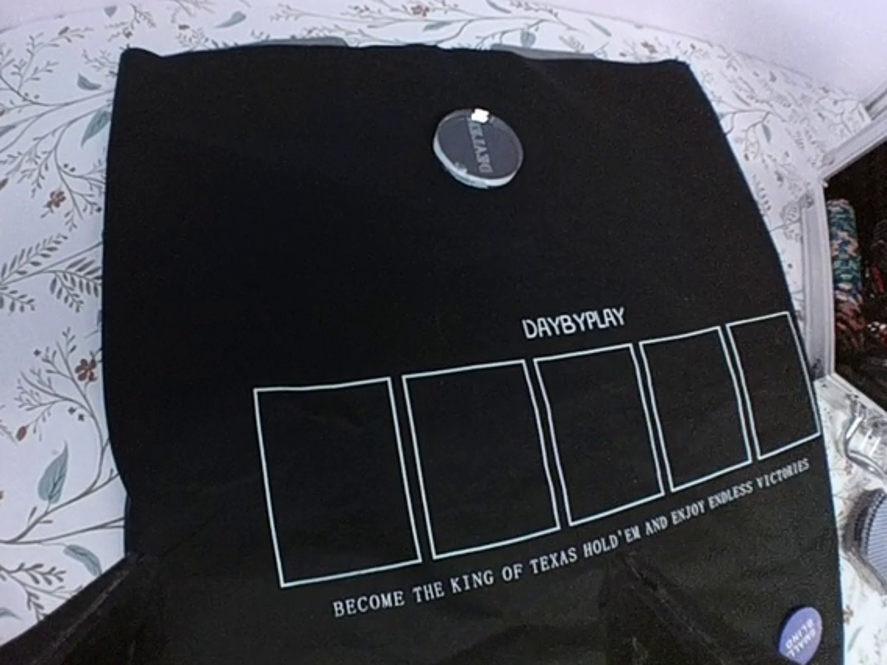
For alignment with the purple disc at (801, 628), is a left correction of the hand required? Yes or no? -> no
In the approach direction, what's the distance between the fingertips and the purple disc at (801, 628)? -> Approx. 3 in.
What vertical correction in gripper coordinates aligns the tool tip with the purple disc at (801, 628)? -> Down 9 in.
